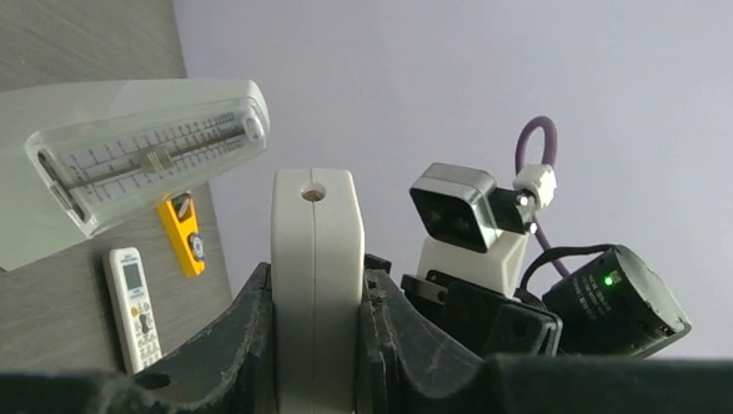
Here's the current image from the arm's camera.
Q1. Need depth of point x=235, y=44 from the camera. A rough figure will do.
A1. 89 centimetres.

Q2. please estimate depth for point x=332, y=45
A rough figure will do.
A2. 88 centimetres.

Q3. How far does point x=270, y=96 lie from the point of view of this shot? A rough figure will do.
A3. 88 centimetres.

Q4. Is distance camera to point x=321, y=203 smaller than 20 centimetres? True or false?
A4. True.

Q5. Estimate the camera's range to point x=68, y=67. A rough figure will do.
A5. 49 centimetres.

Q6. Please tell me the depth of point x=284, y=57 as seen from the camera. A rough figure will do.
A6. 88 centimetres.

